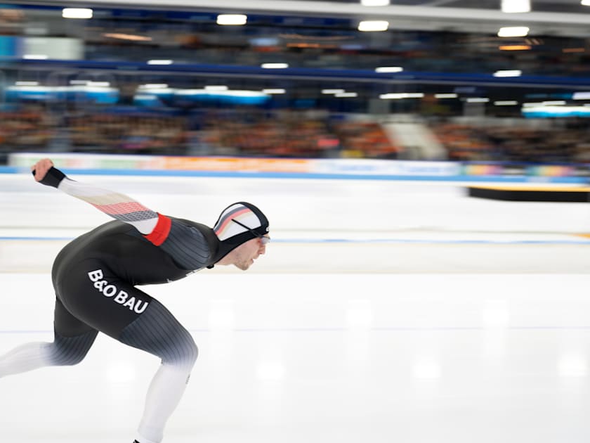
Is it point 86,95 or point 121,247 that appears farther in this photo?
point 86,95

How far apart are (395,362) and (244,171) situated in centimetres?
1378

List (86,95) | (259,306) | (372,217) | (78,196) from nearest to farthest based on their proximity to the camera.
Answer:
(78,196) < (259,306) < (372,217) < (86,95)

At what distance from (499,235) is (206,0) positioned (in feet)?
42.1

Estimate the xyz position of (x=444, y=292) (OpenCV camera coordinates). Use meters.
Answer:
(1.03, 0.49, 5.07)

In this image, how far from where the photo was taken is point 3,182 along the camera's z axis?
40.1 feet

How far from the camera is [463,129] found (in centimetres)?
2126

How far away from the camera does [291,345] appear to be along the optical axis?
3.52 meters

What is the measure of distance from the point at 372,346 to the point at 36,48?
17.5 m

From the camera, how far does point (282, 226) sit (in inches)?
322

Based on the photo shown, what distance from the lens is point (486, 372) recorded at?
316cm

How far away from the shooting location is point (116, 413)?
2494 millimetres

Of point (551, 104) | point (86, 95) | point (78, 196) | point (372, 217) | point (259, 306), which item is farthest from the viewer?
point (551, 104)

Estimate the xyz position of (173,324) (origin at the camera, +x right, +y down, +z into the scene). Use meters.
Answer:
(-0.34, 0.29, 2.04)

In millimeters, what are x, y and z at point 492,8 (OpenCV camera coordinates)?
(5398, -5807, 20168)

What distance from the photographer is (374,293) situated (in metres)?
4.94

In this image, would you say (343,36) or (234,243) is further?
(343,36)

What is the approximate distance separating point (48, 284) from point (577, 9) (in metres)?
19.2

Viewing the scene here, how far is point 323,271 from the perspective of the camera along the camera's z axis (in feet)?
18.6

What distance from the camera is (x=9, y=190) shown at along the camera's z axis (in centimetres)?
1066

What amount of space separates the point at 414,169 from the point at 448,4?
17.1 ft

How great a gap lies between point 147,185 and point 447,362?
1051 centimetres

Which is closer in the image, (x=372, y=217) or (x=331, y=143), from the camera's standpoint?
(x=372, y=217)
